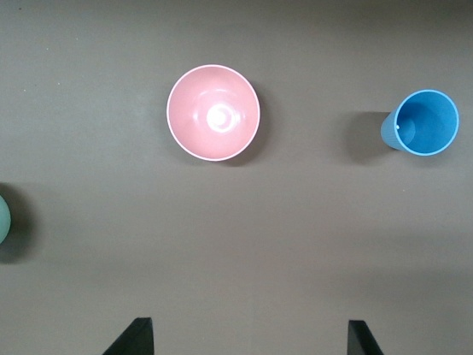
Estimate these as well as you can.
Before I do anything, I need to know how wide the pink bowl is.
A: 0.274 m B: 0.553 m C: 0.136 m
C
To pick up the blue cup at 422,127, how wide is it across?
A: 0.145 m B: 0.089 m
B
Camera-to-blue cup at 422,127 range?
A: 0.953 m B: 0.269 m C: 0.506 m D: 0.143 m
C
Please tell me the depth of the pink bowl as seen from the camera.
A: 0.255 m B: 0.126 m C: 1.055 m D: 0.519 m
D
